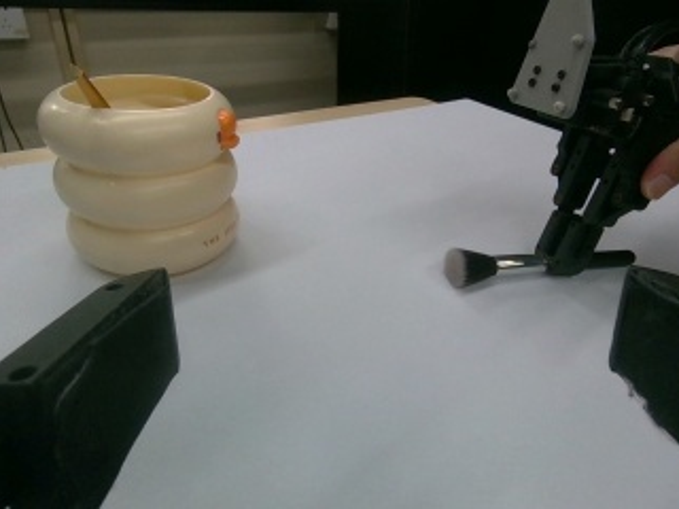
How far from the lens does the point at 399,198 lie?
0.397 metres

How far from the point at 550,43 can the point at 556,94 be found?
0.029 m

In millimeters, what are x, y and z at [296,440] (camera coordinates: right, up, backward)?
(-18, -78, -193)

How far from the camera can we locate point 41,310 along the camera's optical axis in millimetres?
246

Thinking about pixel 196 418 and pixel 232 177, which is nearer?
pixel 196 418

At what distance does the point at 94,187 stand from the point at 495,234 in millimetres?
276

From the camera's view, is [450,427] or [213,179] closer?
[450,427]

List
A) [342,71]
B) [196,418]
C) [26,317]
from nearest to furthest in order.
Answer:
[196,418] < [26,317] < [342,71]

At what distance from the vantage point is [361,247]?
0.326 m

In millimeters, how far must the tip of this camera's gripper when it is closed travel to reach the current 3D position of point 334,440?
110

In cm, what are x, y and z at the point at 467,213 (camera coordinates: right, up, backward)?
(10.8, 3.5, -38.5)

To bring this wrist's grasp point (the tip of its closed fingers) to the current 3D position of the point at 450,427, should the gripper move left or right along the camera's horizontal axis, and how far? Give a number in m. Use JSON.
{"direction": "right", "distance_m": 0.038}

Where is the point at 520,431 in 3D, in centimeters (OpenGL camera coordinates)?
(8.2, -8.0, -20.5)

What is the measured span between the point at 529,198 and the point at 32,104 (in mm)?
1398

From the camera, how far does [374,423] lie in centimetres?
20.3

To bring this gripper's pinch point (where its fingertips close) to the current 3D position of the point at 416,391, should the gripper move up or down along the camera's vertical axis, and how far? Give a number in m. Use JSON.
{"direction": "down", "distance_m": 0.059}

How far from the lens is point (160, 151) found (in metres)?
0.233

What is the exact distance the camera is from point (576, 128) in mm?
295

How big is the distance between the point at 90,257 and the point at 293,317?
124mm

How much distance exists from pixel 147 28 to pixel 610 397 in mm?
1584

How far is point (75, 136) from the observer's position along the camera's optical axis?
0.227 meters

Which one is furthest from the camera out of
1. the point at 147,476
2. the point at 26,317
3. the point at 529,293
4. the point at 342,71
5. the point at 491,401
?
the point at 342,71

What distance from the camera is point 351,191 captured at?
40.0cm

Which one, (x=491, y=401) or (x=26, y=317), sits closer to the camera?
(x=491, y=401)

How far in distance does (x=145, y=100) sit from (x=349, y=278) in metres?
0.174

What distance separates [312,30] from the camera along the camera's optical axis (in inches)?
71.11

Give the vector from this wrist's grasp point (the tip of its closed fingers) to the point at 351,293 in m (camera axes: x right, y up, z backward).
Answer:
(-0.005, -0.017, -0.168)
